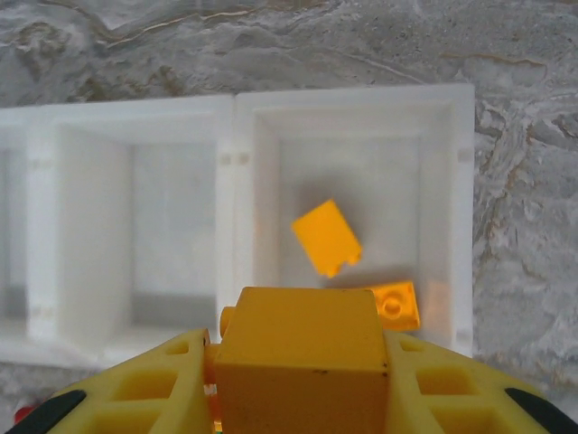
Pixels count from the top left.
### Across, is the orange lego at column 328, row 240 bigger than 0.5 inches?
yes

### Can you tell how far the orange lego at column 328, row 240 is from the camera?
8.8 inches

